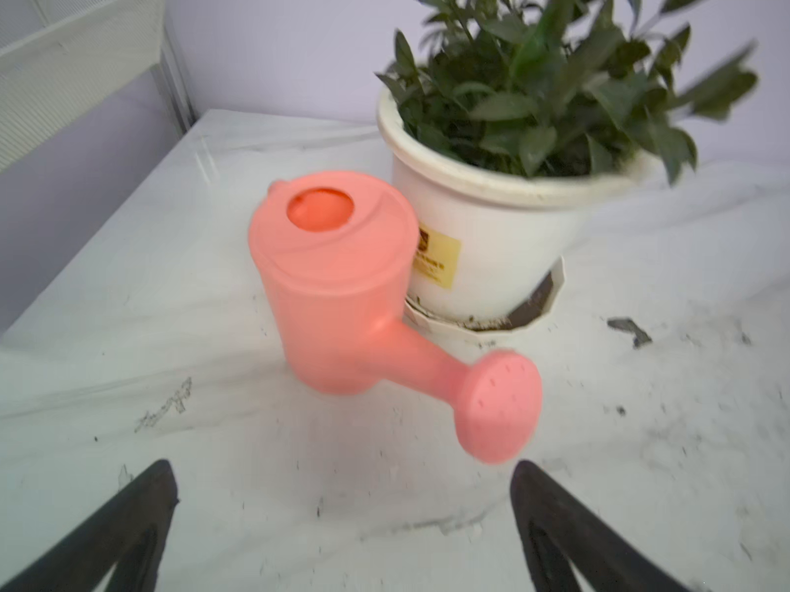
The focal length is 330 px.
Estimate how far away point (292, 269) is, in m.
0.164
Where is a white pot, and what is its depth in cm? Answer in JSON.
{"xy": [495, 230], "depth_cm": 19.4}
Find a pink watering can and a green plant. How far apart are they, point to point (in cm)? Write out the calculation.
Pink watering can: at (333, 287), depth ≈ 15.9 cm
Green plant: at (541, 87), depth ≈ 14.3 cm
Offset in the image plane ≈ 12.1 cm
Depth offset = 15.9 − 14.3 = 1.6 cm
Distance = √(offset in the image plane² + depth offset²) = √(12.1² + 1.6²) = 12.2 cm
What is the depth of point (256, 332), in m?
0.285
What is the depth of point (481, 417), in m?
0.119
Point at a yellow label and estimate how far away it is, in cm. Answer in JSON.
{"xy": [436, 260], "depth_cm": 23.6}
